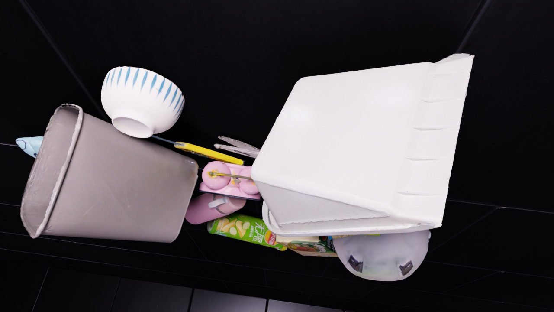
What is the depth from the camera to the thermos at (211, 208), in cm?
91.5
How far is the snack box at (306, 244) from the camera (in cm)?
103.0
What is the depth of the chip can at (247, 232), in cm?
105.6
